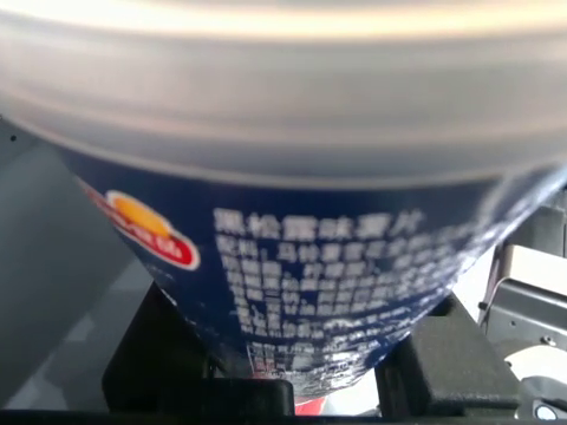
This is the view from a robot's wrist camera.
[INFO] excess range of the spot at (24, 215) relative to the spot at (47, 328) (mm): 51
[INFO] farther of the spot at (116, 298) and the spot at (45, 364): spot at (116, 298)
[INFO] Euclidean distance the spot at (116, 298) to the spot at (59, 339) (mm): 42
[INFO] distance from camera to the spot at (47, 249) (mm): 268
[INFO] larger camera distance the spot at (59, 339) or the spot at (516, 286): spot at (516, 286)
